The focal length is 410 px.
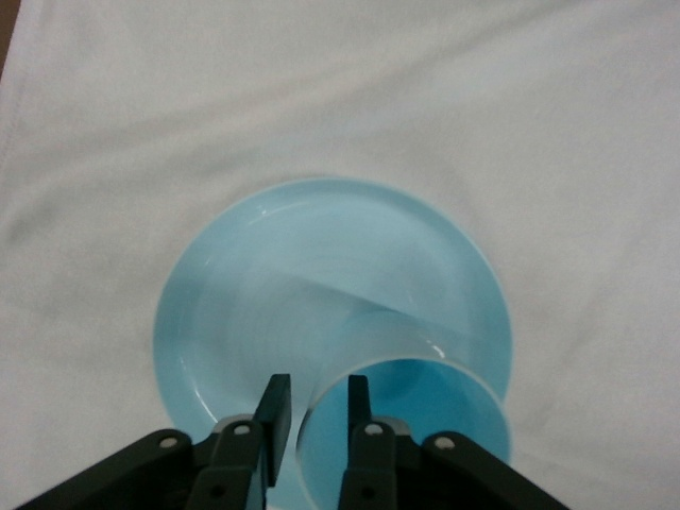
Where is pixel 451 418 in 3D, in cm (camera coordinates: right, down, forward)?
(4.8, 7.1, 18.4)

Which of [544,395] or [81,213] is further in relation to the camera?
[544,395]

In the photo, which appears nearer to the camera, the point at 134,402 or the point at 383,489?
the point at 383,489

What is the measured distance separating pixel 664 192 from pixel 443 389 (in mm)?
153

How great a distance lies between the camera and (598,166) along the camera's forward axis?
0.21 m

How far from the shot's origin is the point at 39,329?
0.23 metres

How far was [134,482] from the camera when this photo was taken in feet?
0.31

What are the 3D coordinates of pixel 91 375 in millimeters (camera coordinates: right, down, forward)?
(-142, 65, 230)

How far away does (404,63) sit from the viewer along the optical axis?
7.82 inches

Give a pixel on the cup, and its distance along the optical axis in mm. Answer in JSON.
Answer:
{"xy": [426, 417], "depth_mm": 201}

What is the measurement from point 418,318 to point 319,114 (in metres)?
0.12

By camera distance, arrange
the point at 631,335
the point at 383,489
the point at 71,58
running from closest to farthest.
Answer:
the point at 383,489
the point at 71,58
the point at 631,335

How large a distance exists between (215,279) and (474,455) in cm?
15.3

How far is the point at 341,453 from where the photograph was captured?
161mm

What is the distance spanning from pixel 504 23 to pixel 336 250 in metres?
0.14

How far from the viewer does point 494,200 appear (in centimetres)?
21.1

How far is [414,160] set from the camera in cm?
20.7

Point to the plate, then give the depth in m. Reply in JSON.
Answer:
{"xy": [267, 286], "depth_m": 0.216}

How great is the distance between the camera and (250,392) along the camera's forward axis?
227mm
